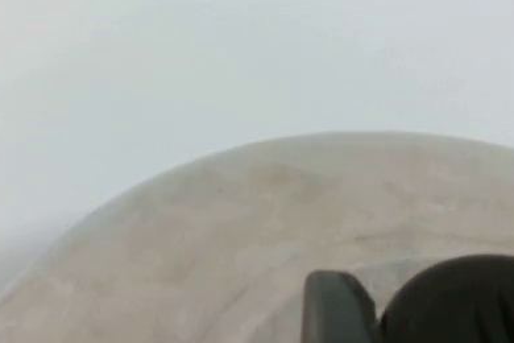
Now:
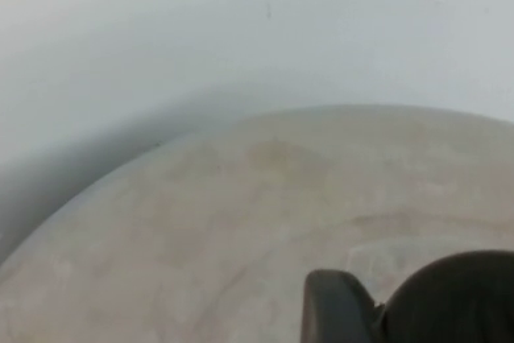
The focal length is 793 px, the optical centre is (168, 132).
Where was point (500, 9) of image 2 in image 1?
out of view
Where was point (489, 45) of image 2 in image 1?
out of view
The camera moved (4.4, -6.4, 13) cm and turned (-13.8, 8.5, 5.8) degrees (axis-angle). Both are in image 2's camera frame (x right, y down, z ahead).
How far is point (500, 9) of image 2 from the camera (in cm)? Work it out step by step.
Same point in image 1: out of view, so can't triangulate
Estimated depth ≈ 33.7 cm
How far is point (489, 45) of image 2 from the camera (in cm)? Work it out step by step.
Same point in image 1: out of view, so can't triangulate
Estimated depth ≈ 35.1 cm
